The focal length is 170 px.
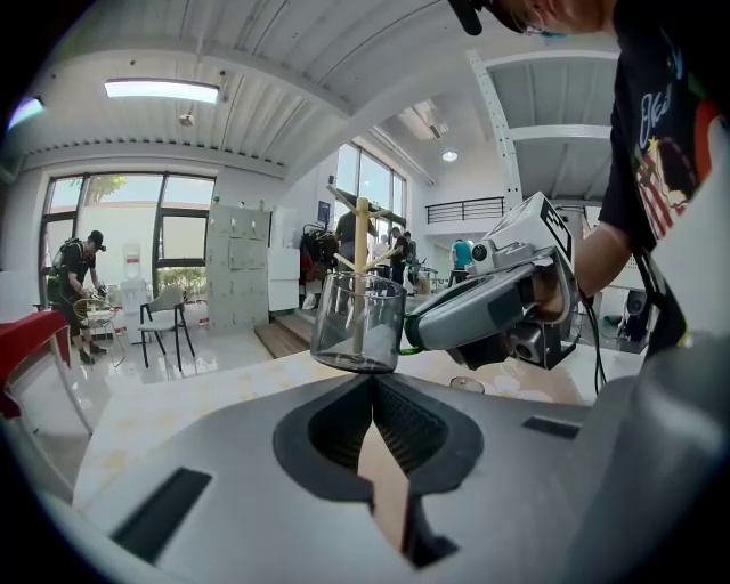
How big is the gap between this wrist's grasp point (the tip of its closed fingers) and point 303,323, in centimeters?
245.2

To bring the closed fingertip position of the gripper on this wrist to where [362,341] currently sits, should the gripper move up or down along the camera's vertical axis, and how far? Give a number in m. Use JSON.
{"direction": "up", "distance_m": 0.025}

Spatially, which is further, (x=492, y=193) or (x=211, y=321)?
(x=492, y=193)

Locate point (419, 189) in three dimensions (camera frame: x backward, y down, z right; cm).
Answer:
(-625.3, -394.6, 203.1)

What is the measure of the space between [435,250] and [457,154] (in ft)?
13.337

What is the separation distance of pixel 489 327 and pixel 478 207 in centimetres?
725.6

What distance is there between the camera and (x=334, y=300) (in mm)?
95

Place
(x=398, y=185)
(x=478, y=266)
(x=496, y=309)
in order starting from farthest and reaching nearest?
(x=398, y=185) > (x=478, y=266) > (x=496, y=309)

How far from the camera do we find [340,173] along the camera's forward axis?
402.6 centimetres

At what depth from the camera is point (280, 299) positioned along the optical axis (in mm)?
2619

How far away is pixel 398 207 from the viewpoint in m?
6.037

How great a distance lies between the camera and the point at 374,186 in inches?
198.86

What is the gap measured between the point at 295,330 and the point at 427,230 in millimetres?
6528

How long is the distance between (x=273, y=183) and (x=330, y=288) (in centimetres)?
368.7

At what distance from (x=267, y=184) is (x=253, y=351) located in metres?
2.839

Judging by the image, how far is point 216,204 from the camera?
1.784 m

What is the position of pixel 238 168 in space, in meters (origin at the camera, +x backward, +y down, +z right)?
(-2.161, -2.033, -2.196)

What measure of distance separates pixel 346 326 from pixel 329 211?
4048mm

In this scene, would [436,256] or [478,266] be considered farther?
[436,256]

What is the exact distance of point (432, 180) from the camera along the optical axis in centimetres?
609.8

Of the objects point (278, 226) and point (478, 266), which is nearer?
point (478, 266)

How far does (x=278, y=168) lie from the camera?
8.592 feet

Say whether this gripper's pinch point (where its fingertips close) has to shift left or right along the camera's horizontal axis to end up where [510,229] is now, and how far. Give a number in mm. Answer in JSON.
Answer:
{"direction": "right", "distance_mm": 123}

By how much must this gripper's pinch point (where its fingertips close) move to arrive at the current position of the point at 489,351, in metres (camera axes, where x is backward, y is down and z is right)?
(-0.032, 0.009, 0.110)

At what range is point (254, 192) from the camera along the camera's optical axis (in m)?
2.488

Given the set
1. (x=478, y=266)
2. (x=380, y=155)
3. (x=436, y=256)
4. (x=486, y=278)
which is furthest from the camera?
(x=436, y=256)

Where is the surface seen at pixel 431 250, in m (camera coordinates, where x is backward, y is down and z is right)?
(-7.196, -1.642, 2.754)
